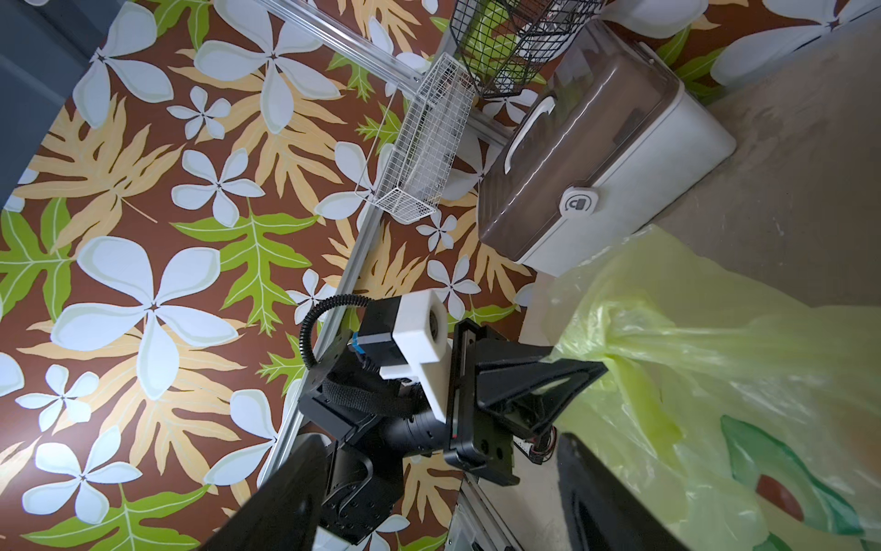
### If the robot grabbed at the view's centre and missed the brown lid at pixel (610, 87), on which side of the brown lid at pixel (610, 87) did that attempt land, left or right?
Left.

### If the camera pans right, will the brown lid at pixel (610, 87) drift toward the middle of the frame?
Yes.

